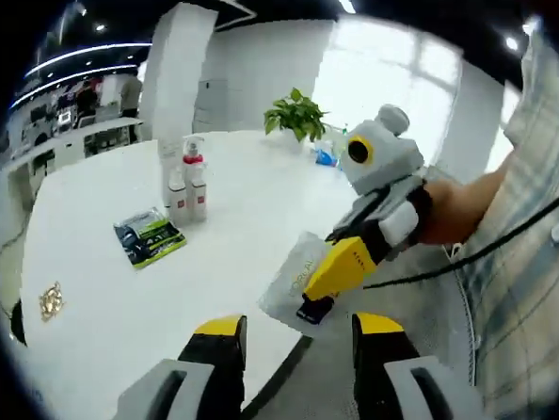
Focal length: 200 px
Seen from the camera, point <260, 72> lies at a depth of 2428 mm.
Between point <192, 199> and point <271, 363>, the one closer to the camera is point <271, 363>.
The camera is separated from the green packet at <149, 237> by 312 mm.
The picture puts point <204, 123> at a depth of 3160 mm.
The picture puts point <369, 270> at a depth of 116 mm.
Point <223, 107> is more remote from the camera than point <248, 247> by 2523 mm.
